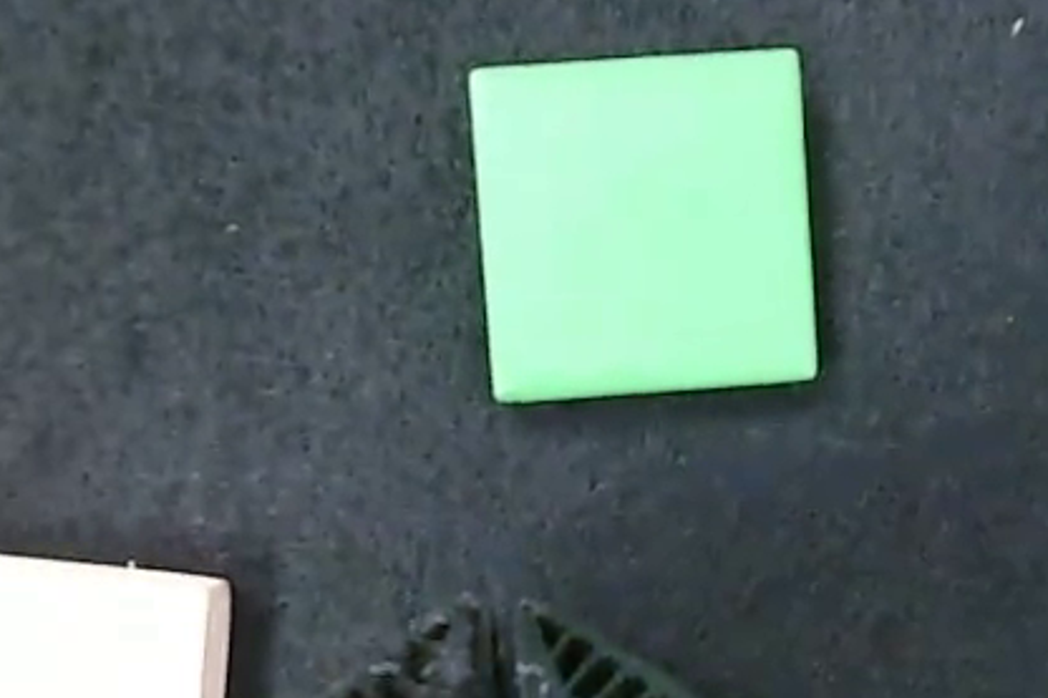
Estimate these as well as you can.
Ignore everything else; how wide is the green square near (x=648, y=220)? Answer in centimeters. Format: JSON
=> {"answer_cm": 3.6}
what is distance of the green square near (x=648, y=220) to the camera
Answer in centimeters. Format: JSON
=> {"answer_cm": 12.5}
